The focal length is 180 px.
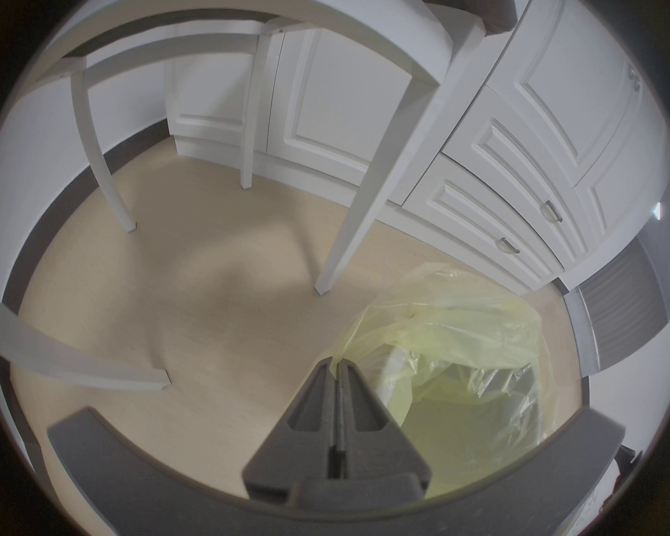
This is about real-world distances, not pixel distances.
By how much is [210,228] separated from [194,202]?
0.115 metres

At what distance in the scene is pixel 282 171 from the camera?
47.9cm

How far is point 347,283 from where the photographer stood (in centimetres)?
38.9

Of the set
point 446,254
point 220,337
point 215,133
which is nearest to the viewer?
point 220,337

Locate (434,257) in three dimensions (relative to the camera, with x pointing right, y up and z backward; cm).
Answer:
(32.4, 3.6, -54.3)

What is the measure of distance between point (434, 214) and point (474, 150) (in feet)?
0.662

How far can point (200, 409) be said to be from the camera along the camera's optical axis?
18.9cm

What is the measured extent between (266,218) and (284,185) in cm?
16.2

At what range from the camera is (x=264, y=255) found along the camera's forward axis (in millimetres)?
364

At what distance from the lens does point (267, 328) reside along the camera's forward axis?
0.954 feet

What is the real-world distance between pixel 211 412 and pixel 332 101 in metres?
0.613

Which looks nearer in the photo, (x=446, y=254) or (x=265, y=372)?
(x=265, y=372)

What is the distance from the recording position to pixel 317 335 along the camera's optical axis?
1.018ft

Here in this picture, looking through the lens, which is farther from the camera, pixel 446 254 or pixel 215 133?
pixel 446 254

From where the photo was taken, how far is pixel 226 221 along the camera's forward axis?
38.2 cm

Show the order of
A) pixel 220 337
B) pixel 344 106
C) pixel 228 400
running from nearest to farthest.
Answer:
1. pixel 228 400
2. pixel 220 337
3. pixel 344 106

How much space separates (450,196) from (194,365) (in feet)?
2.158

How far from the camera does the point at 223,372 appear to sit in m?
0.232

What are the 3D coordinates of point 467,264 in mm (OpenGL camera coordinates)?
(493, 15, -581)

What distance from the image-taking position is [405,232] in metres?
0.555

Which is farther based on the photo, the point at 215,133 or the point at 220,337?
the point at 215,133

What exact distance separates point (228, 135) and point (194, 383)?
587 mm

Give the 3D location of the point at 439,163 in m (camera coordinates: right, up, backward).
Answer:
(0.248, 0.247, -0.352)
